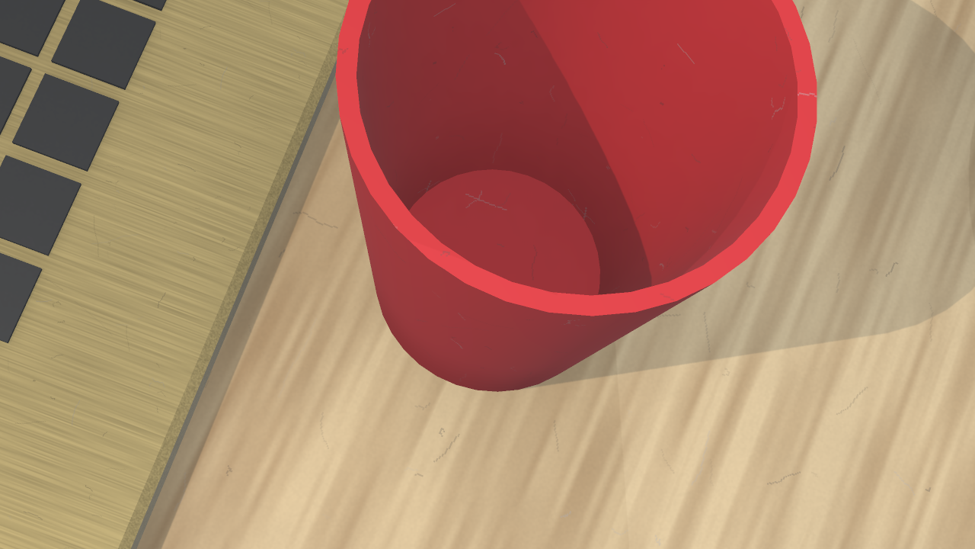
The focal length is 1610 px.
Please determine how far apart the spot at [549, 111] and the cup at [564, 165] are.
I get 0.019 metres.
Next, the distance between the spot at [213, 502] and the spot at [974, 121].
My estimate is 0.188 metres.
Distance of the cup at [564, 165] from the lens?
Roughly 0.333 metres from the viewpoint.
What's the camera's distance to the spot at [204, 126]?
It's roughly 0.330 metres from the lens.
I'd like the distance from the camera to the spot at [16, 166].
Around 0.322 metres.
What's the distance from my viewpoint to the spot at [974, 121]?
That's 0.363 metres.
